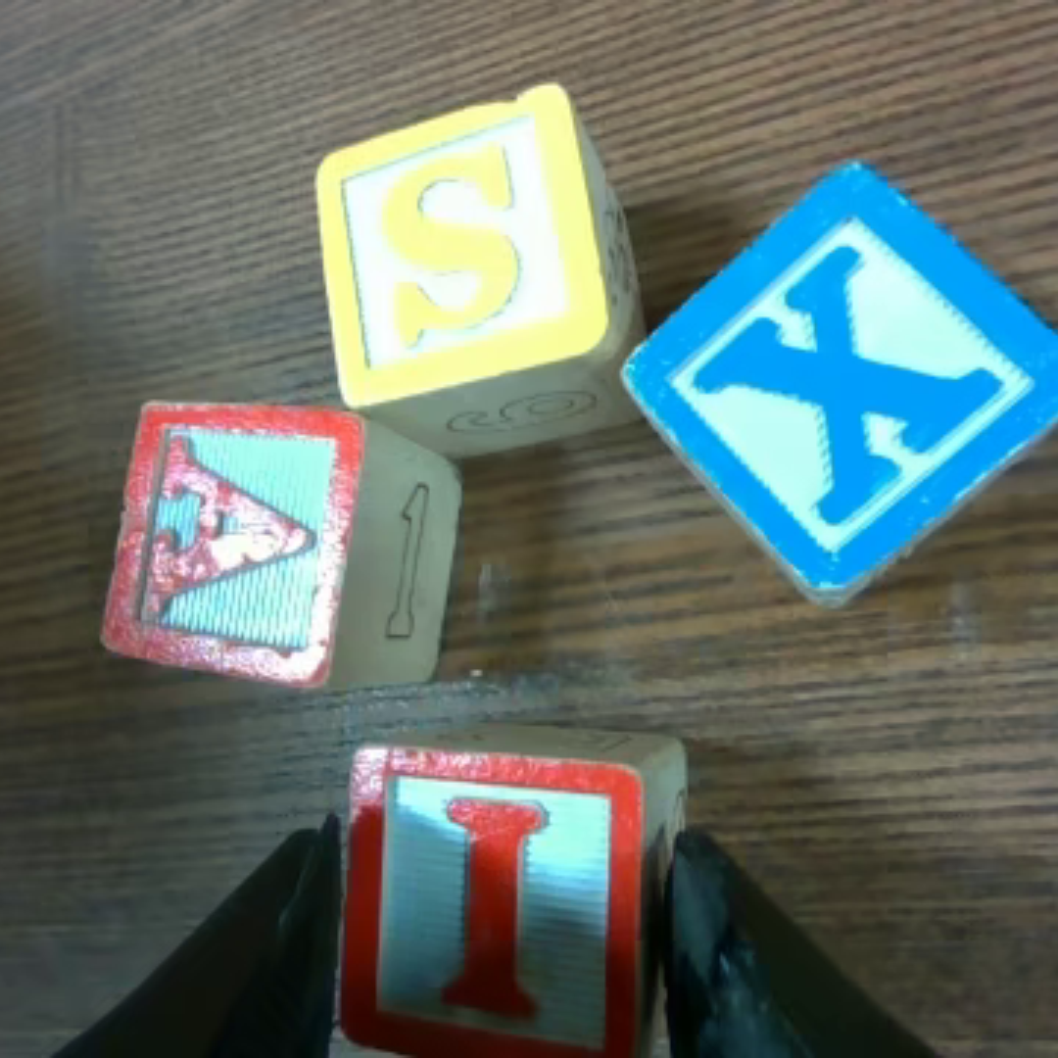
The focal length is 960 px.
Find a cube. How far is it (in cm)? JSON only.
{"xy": [853, 377], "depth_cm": 8.5}
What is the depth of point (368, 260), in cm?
10.2
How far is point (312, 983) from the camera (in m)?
0.084
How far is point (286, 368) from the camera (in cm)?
13.9
